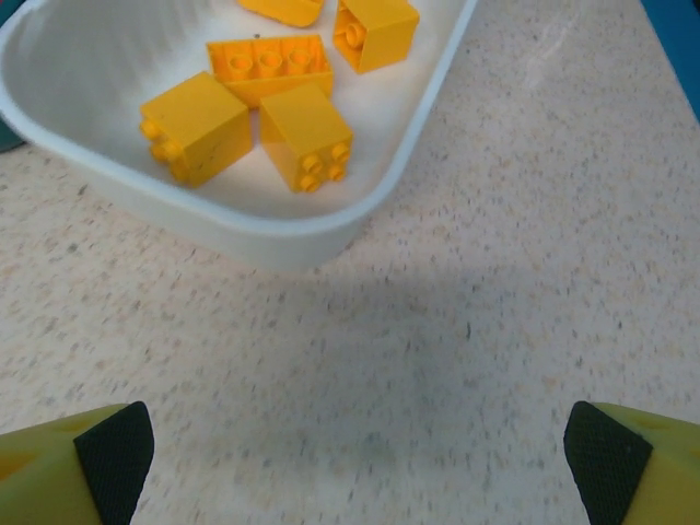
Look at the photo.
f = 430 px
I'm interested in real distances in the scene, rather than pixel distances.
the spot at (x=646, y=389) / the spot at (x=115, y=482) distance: 234 millimeters
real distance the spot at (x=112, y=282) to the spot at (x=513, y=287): 196 millimeters
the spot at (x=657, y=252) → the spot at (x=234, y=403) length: 249 millimeters
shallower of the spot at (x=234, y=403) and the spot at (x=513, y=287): the spot at (x=234, y=403)
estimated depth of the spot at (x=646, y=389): 212 millimeters
